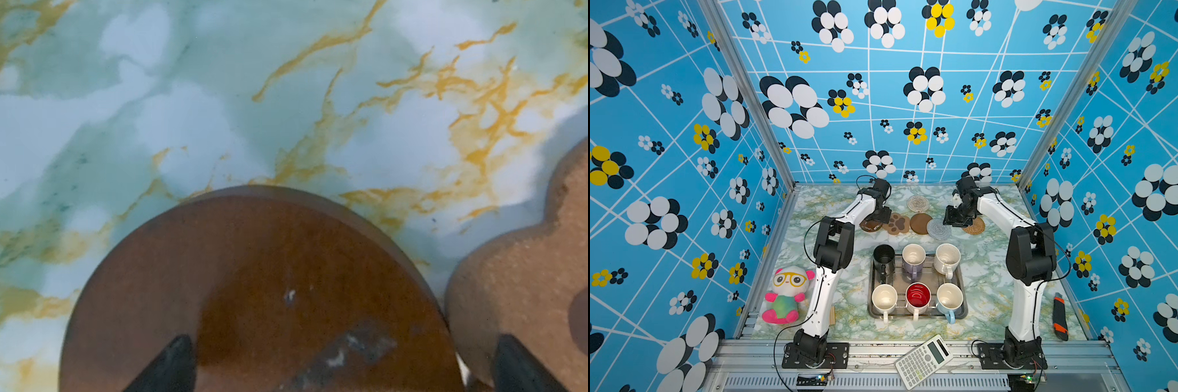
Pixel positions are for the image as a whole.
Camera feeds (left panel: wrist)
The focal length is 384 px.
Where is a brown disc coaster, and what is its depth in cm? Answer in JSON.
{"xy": [291, 279], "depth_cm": 9.7}
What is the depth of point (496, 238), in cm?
10.2
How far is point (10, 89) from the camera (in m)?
0.11
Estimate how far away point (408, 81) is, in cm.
10.1
